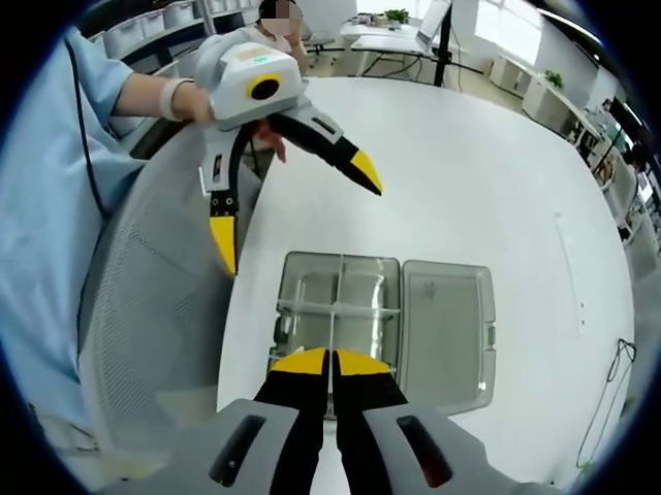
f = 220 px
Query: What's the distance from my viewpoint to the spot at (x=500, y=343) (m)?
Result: 0.195 m.
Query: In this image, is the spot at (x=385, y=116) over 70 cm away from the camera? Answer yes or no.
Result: No.
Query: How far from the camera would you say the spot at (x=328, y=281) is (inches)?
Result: 9.9 in.
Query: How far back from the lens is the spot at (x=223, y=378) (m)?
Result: 0.207 m.
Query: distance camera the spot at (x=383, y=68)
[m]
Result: 1.955 m.
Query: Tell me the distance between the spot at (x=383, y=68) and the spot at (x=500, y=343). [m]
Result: 3.025 m.
